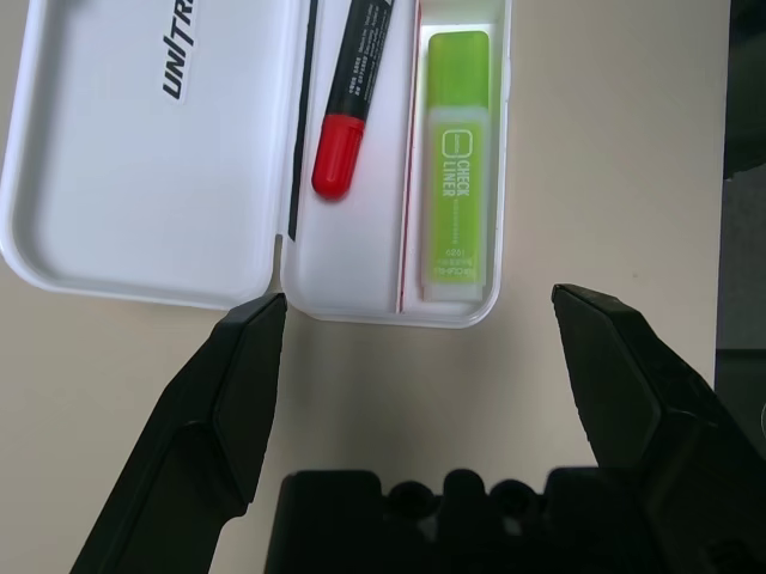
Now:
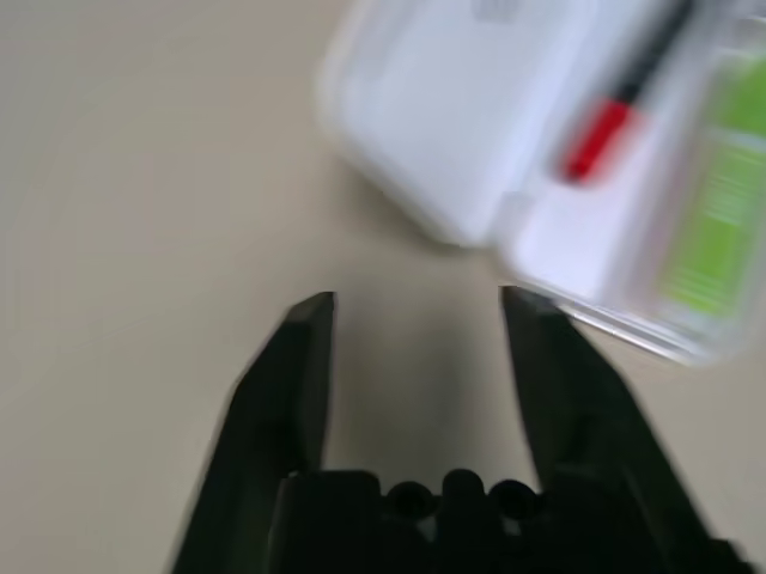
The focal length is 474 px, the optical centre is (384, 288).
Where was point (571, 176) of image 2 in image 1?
[325, 195]
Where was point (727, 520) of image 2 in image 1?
[545, 450]
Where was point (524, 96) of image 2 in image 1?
[248, 144]
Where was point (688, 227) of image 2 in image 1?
[435, 210]
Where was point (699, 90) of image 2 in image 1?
[412, 75]
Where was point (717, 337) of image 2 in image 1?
[492, 297]
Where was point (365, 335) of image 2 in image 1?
hidden
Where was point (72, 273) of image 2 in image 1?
out of view
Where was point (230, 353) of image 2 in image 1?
[88, 470]
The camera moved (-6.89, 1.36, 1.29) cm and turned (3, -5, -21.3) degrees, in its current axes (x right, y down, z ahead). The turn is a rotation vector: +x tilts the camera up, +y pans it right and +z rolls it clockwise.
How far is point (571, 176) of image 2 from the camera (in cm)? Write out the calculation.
Same point in image 1: (325, 195)
Lens distortion: small
With the camera's turn undone = (325, 195) rotated by (-3, 5, 21.3) degrees = (399, 213)
Disparity in x = 399 - 571 = -172 px
Pixels from centre = 399 - 384 = 15 px
Depth = (focal length * move right - pixels from centre * move ahead) / disparity = (474 * (-6.89) - 15 * 1.29) / (-172) = (-3265.86 - 19.35) / (-172) = -3285.21 / (-172) = 19.1 cm
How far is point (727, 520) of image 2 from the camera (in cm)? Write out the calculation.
Same point in image 1: (545, 450)
Lens distortion: small
With the camera's turn undone = (545, 450) rotated by (-3, 5, 21.3) degrees = (517, 541)
Disparity in x = 517 - 727 = -210 px
Pixels from centre = 517 - 384 = 133 px
Depth = (focal length * move right - pixels from centre * move ahead) / disparity = (474 * (-6.89) - 133 * 1.29) / (-210) = (-3265.86 - 171.57) / (-210) = -3437.43 / (-210) = 16.4 cm
